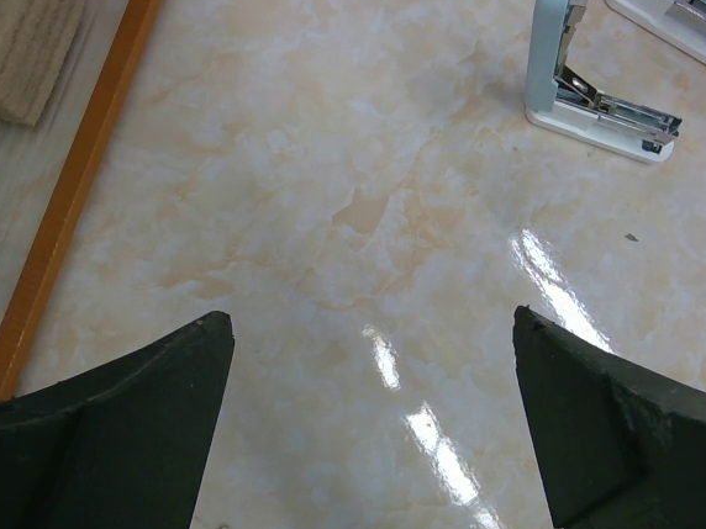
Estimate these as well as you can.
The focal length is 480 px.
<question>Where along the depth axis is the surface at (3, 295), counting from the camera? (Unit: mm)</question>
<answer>320</answer>
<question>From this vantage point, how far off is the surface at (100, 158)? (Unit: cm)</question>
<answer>32.1</answer>
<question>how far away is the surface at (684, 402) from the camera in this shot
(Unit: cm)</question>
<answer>7.5</answer>
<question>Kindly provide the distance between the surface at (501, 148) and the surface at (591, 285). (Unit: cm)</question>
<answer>11.4</answer>
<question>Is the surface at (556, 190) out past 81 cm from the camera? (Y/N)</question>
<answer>N.</answer>
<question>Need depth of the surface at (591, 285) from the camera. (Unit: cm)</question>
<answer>32.2</answer>
